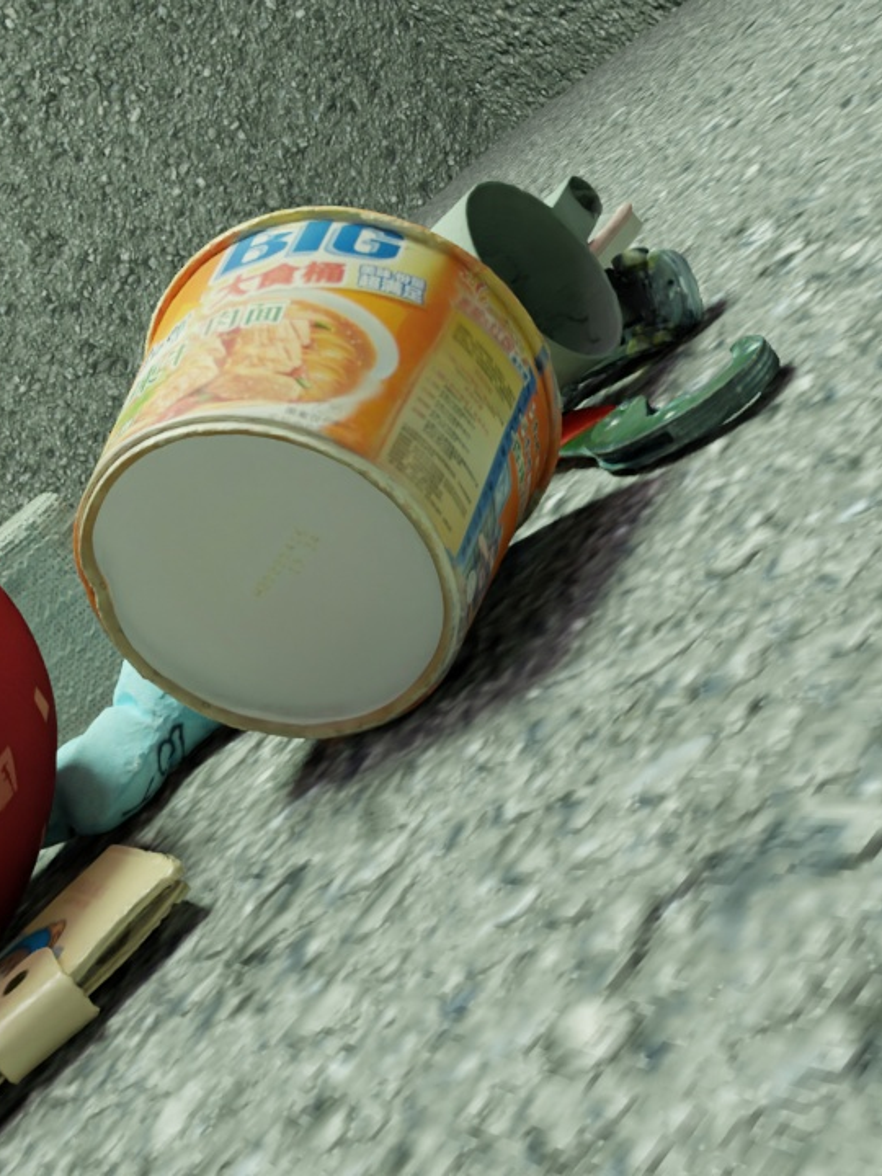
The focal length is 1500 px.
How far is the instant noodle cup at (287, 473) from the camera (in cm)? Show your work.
Endpoints: (438, 235), (186, 707)
Actual span ≈ 17.3 cm
Span in pixels = √((438 - 186)² + (707 - 235)²) = 535 px
Distance = focal length × actual span / span in pixels = 1500 × 17.3 / 535 = 48.5 cm
